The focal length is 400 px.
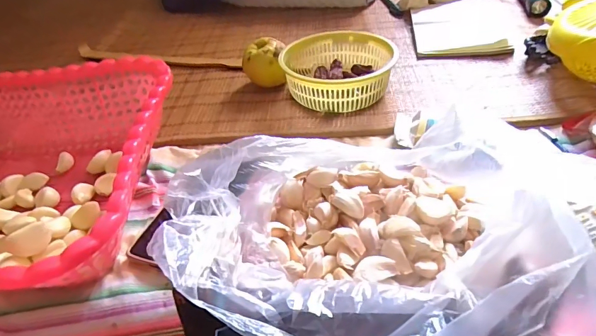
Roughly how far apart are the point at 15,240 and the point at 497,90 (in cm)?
54.9

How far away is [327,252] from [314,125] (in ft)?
0.659

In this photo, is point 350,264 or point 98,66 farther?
point 98,66

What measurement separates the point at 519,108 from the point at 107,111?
50.8cm

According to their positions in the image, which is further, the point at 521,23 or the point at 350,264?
the point at 521,23

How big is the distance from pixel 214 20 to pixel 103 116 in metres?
0.409

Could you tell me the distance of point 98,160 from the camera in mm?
465

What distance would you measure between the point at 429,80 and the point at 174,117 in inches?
13.97

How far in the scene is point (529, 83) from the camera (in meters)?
0.514

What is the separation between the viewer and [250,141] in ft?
1.017

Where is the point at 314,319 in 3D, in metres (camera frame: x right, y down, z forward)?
(0.009, 0.084, 0.223)

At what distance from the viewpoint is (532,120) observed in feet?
1.505

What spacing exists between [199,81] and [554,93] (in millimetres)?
488

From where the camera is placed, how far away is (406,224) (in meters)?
0.333

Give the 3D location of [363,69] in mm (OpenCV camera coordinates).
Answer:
(94, -140, 569)

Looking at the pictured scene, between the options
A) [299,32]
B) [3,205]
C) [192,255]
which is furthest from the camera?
[299,32]

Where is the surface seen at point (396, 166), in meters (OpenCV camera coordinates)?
(0.099, -0.001, 0.402)

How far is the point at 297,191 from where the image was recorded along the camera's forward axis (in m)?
0.388

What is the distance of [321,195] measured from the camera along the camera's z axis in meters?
0.386

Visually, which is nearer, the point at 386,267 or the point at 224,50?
the point at 386,267

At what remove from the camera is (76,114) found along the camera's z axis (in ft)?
1.643

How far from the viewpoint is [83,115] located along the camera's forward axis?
0.501 metres

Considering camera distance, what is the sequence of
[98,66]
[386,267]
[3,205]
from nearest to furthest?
[386,267] < [3,205] < [98,66]
